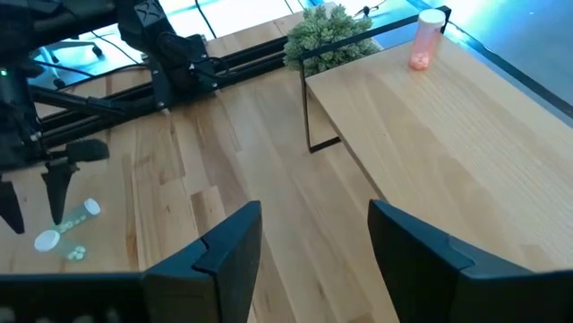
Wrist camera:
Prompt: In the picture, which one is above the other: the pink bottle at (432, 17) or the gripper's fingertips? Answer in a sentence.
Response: The pink bottle at (432, 17) appears above the gripper's fingertips in the picture.

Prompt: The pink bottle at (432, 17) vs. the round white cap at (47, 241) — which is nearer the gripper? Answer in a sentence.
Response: Closer one's the pink bottle.

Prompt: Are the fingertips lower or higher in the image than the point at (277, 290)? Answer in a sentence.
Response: In the image, the fingertips appear higher than the point at (277, 290).

